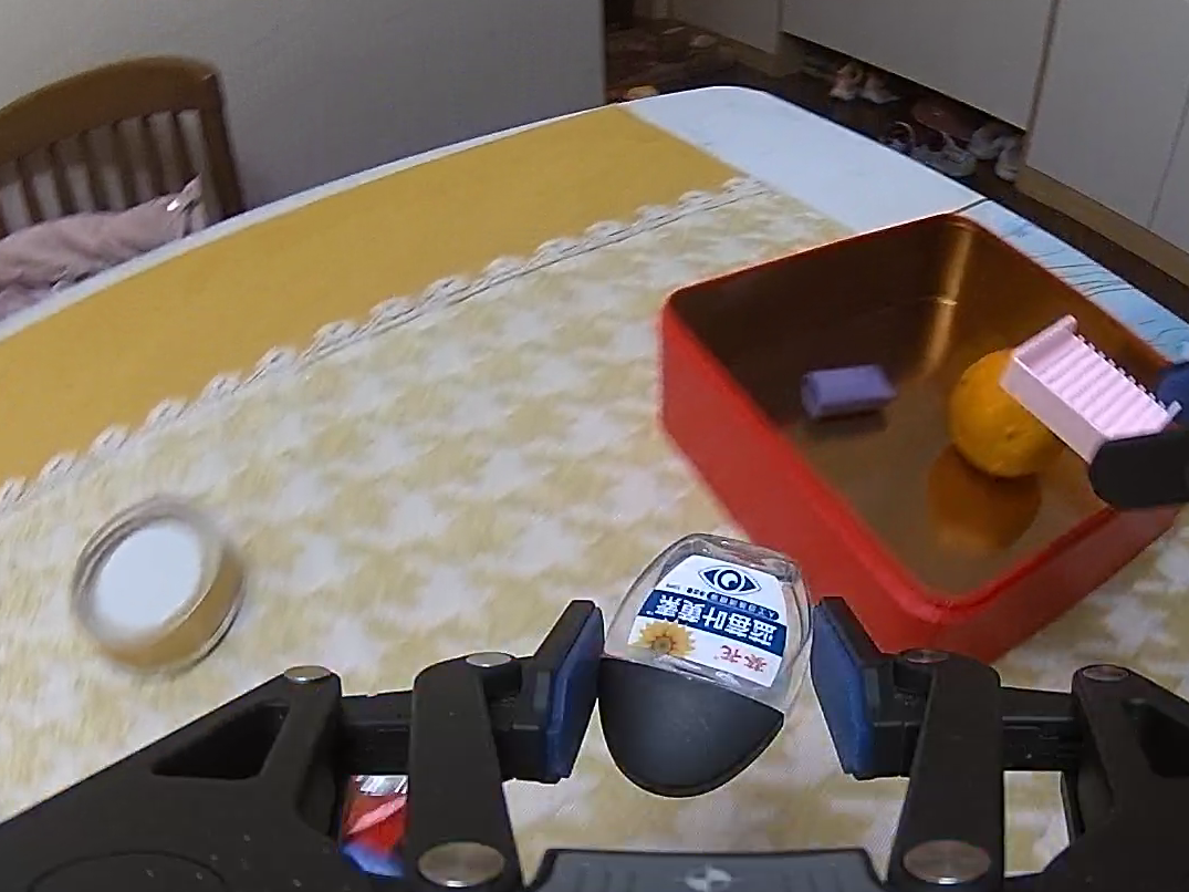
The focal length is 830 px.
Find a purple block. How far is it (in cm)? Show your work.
Location: (826, 391)
Edge pixels: (802, 396), (891, 385)
Size in pixels = sqrt((891 - 802)^2 + (396 - 385)^2) = 90 px
True size: about 4.2 cm
Depth = focal length * true size / size in pixels = 830 * 4.2 / 90 = 38.7 cm
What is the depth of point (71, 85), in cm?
76.2
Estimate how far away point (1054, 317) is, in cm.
37.6
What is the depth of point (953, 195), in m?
0.558
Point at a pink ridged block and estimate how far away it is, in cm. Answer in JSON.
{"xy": [1060, 376], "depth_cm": 20.8}
